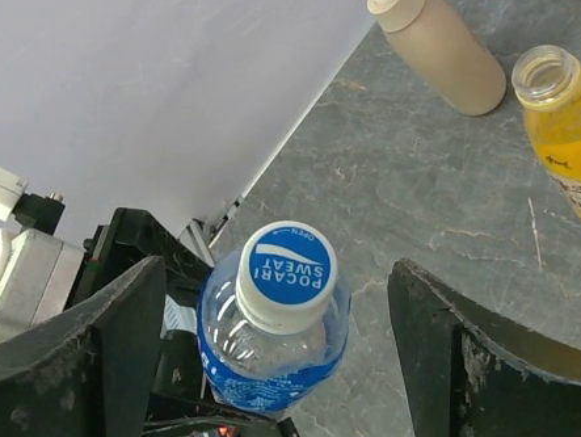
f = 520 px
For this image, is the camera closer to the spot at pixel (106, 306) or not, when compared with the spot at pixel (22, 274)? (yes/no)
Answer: Yes.
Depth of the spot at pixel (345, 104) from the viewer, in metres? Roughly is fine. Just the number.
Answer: 0.68
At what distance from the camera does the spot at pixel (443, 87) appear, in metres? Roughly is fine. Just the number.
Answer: 0.49
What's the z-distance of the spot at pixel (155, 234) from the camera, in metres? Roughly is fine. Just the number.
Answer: 0.27
